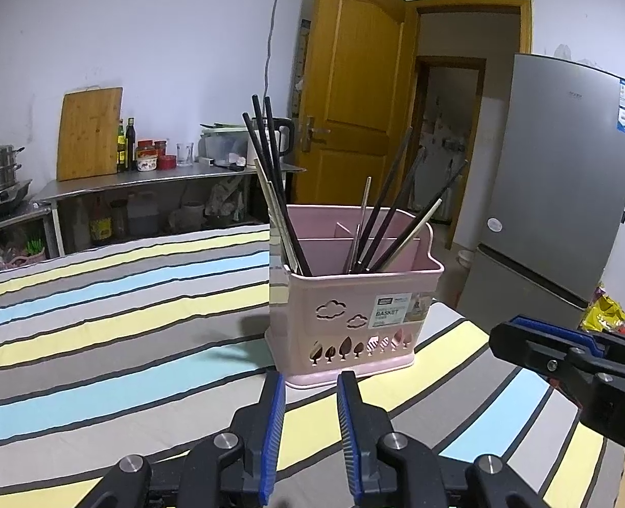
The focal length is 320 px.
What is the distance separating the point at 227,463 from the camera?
0.065 meters

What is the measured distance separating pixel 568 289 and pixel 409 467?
1.087m

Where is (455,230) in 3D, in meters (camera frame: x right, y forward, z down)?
(1.434, 2.939, -0.273)

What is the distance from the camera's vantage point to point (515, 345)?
12.3 centimetres

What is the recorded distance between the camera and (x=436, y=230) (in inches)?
139.22

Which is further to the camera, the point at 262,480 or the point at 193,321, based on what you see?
the point at 193,321

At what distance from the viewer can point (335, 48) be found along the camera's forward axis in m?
1.392

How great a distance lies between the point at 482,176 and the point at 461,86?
1116mm

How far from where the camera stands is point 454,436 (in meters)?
0.216

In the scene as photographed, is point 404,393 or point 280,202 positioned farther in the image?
point 404,393

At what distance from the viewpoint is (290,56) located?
1636mm

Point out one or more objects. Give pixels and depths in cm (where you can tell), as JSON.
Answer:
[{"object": "wooden door", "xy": [353, 111], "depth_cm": 162.5}, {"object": "cutting board", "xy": [90, 134], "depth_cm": 113.3}, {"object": "striped cloth", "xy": [88, 330], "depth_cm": 28.6}, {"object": "pink divided utensil basket", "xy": [353, 320], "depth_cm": 25.5}, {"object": "fridge", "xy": [558, 182], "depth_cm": 77.0}, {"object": "steel counter", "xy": [162, 174]}]

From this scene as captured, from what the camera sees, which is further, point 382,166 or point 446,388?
point 382,166

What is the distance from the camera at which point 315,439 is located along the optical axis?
0.690ft

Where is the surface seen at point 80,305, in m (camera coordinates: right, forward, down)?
(-0.305, 0.327, 0.055)

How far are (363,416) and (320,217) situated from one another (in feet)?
0.800

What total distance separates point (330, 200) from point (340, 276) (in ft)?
5.174

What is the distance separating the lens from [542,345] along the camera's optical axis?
0.112m
